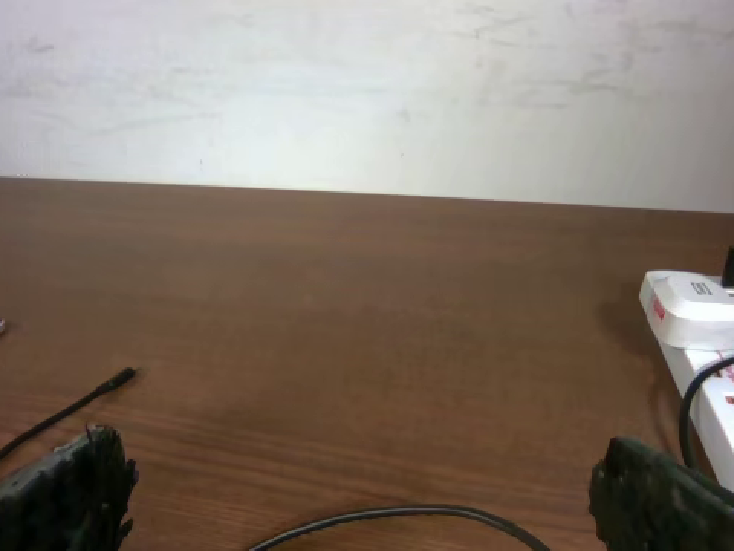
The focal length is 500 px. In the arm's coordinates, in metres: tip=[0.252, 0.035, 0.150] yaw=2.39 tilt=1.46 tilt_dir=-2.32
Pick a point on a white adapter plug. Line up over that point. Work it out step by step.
White adapter plug: pixel (708, 300)
Spot straight below the gripper: below the picture
Offset right in the picture ≈ 0.216 m
Offset up in the picture ≈ 0.202 m
Picture right, in the arm's axes = (cos(yaw), sin(yaw)) = (cos(2.39), sin(2.39)) = (-0.731, 0.683)
Picture up, in the arm's axes = (-sin(yaw), cos(yaw)) = (-0.683, -0.731)
Move = offset right * picture right + offset up * picture up = 0.216 * (-0.731, 0.683) + 0.202 * (-0.683, -0.731) = (-0.296, 0.000) m
Goal = tip + move = (0.252, 0.035) + (-0.296, 0.000) = (-0.044, 0.035) m
Length of the move = sqrt((-0.296)^2 + 0.000^2) = 0.296 m
Already lined up (within 0.02 m)? 0.296 >= 0.02, so no
